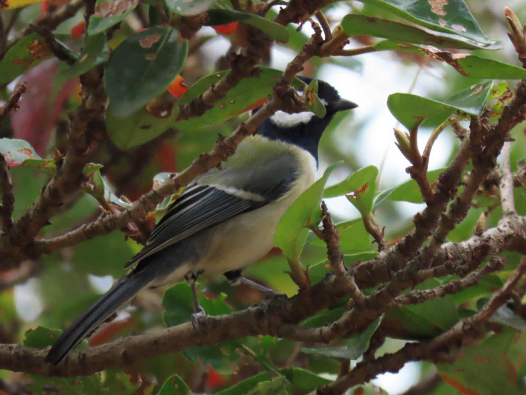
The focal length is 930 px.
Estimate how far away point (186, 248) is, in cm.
30.8
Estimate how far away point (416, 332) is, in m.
0.247
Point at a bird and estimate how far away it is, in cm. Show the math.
Pixel: (222, 215)
Edge pixels: (51, 363), (350, 101)
Span in the image = sqrt((350 - 51)^2 + (363 - 101)^2) = 398 px
True span: about 13.3 cm
Distance = focal length * true span / span in the image = 930 * 13.3 / 398 = 31.1 cm
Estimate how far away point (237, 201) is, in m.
0.313
